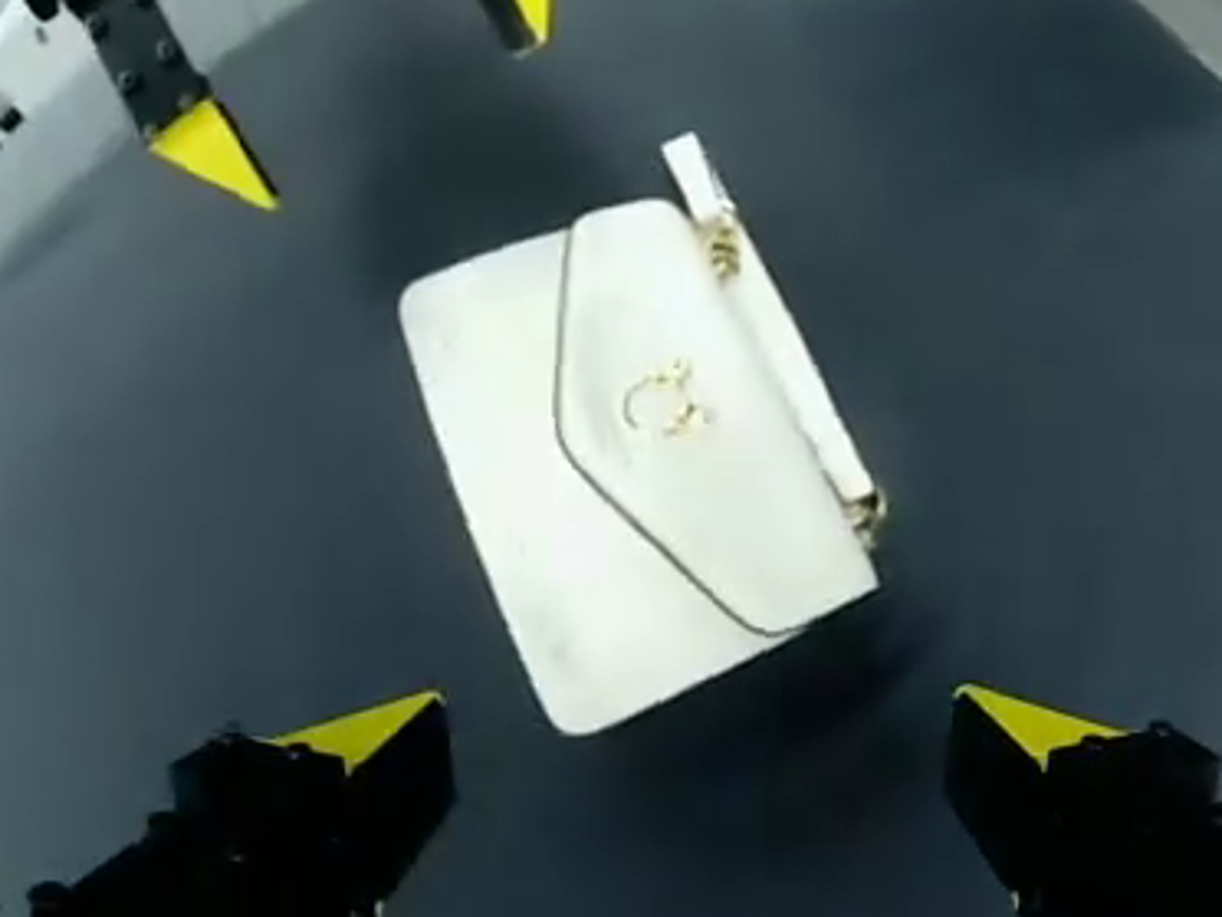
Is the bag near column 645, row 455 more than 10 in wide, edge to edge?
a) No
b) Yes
a) No

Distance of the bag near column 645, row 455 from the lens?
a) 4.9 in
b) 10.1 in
b) 10.1 in

